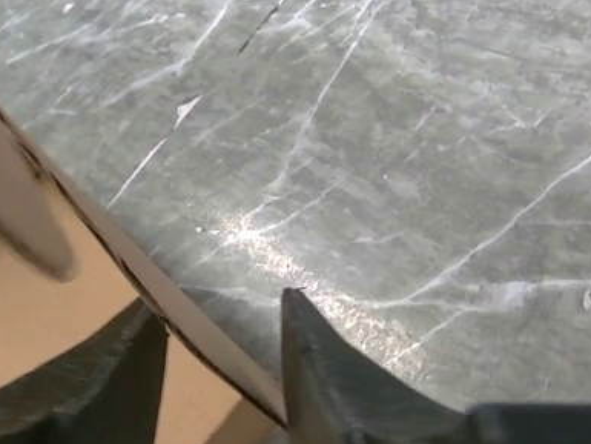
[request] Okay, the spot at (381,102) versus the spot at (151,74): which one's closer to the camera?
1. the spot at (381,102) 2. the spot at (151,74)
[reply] 1.
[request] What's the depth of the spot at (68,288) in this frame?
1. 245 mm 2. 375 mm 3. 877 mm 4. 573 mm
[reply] 2.
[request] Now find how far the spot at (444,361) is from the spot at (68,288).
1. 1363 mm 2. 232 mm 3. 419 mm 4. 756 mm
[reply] 2.
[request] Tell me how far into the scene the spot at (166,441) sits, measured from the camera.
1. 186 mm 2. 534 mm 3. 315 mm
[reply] 3.
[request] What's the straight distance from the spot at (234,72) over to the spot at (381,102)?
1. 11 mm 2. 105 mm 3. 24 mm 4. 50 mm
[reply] 2.
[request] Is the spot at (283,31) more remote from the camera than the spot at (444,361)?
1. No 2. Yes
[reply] 2.
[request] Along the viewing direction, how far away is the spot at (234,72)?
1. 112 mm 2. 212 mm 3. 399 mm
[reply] 3.
